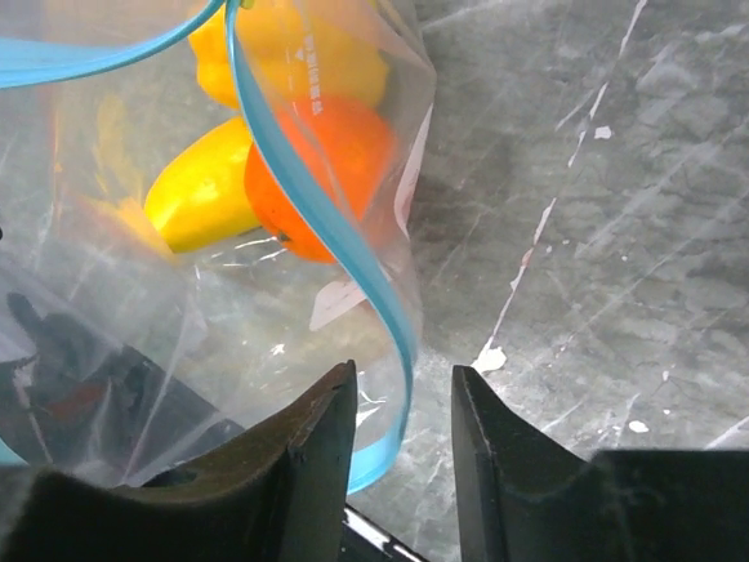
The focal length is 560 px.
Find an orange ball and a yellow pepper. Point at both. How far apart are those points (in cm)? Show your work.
Orange ball: pixel (350, 129), depth: about 24.0 cm
Yellow pepper: pixel (197, 209), depth: about 30.5 cm
Gap across the image: about 9.5 cm
Depth gap = 30.5 - 24.0 = 6.5 cm
Total distance = sqrt(gap across the image^2 + depth gap^2) = sqrt(9.5^2 + 6.5^2) = 11.5 cm
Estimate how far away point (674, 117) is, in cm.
25.2
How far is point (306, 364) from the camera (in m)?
0.352
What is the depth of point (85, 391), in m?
0.408
